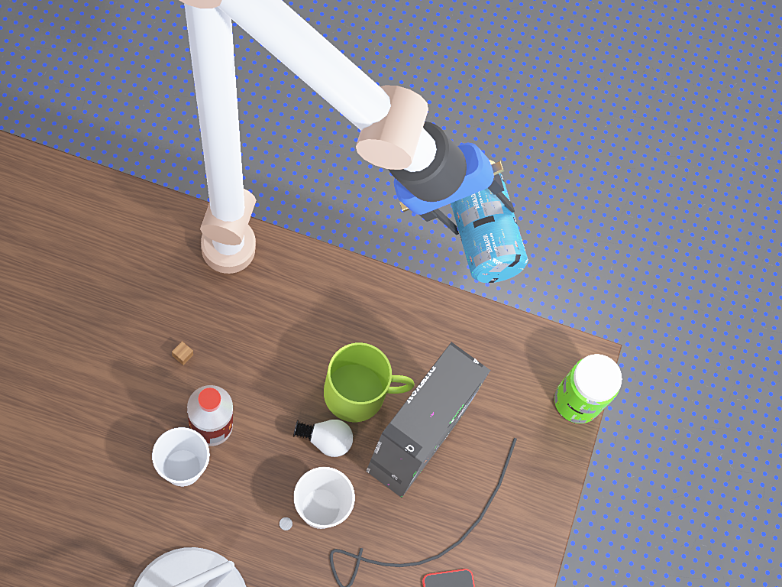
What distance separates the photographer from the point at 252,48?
2.913m

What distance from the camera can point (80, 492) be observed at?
1.883 meters

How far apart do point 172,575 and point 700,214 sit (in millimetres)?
1528

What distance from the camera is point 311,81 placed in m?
1.382

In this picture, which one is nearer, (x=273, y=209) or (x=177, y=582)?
(x=177, y=582)

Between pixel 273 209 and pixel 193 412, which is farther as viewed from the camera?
pixel 273 209

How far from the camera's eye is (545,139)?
291.6 centimetres

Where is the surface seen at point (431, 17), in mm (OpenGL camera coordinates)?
(90, 607, -2989)

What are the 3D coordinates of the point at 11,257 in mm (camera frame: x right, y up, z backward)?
(-557, 53, -1989)

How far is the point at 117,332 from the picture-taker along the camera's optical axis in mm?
1967

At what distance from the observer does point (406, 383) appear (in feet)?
6.262

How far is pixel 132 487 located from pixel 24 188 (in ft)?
1.594

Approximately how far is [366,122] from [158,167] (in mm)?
1468

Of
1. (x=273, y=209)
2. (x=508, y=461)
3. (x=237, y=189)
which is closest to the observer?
(x=237, y=189)

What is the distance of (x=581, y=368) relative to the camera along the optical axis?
1891 mm

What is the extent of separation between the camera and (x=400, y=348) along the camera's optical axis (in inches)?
79.02
